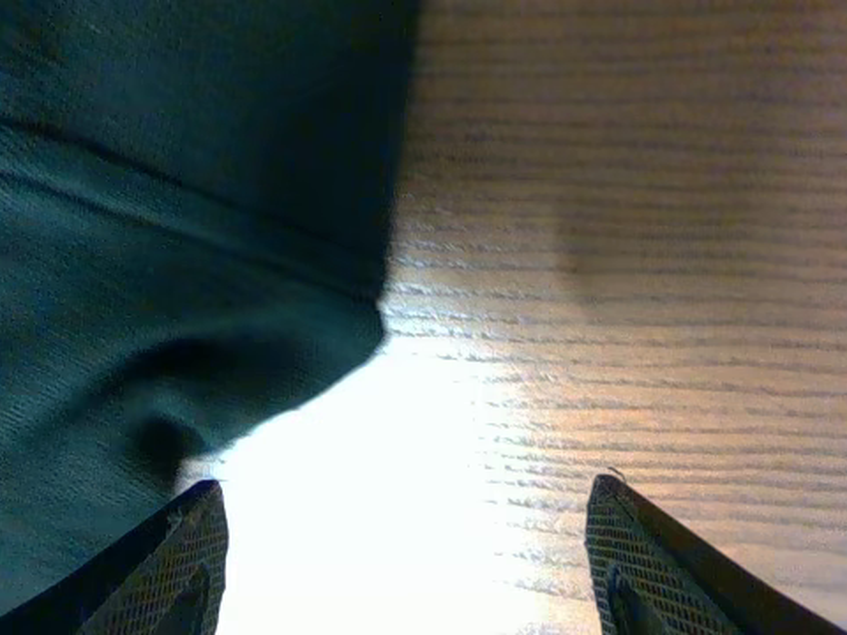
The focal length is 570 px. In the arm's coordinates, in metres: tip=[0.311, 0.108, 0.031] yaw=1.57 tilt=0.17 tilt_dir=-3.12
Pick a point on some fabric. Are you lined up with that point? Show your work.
Fabric: at (119, 157)
Where the gripper would land: (403, 413)
Error right in the picture ≈ -0.060 m
Error up in the picture ≈ 0.059 m
Picture right, in the arm's axes = (cos(yaw), sin(yaw)) = (cos(1.57), sin(1.57)) = (0.001, 1.000)
Picture up, in the arm's axes = (-sin(yaw), cos(yaw)) = (-1.000, 0.001)
Move = error right × picture right + error up × picture up = -0.060 × (0.001, 1.000) + 0.059 × (-1.000, 0.001) = (-0.059, -0.060) m
New position = tip + move = (0.311, 0.108) + (-0.059, -0.060) = (0.252, 0.048) m
Length of the move = √((-0.059)² + (-0.060)²) = 0.084 m
Lined up (within 0.02 m)? 0.084 ≥ 0.02, so no
